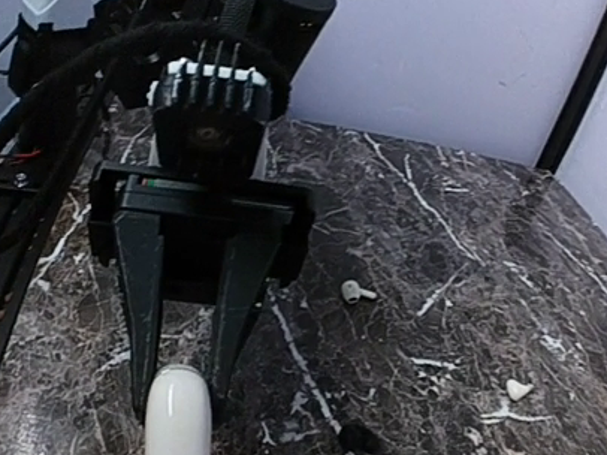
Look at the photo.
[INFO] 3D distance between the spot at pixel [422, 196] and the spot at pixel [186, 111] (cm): 49.6
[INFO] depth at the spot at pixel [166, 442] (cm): 15.6
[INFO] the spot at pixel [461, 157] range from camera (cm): 74.4
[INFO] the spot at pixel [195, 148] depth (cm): 16.7
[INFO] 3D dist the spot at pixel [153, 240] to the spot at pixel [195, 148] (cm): 4.8
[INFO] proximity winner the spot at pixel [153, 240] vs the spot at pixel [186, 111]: spot at pixel [186, 111]
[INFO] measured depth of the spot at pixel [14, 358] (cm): 29.6
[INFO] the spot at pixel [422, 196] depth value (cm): 60.7
